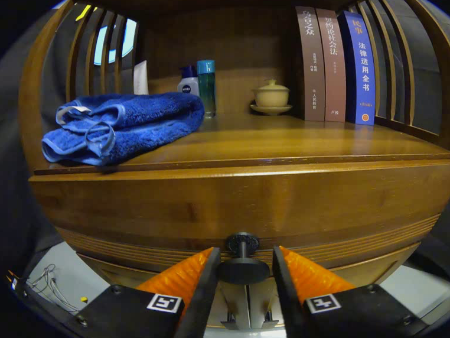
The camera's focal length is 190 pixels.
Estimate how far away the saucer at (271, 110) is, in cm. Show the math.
Physical size: about 6.9 cm
Edge pixels: (252, 109), (288, 110)
Apparent size = sqrt((288 - 252)^2 + (110 - 109)^2) = 36 px
Depth = focal length * physical size / apparent size = 190 * 6.9 / 36 = 36.4 cm
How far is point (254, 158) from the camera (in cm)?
12.8
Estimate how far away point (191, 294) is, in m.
0.08
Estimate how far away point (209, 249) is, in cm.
12.8
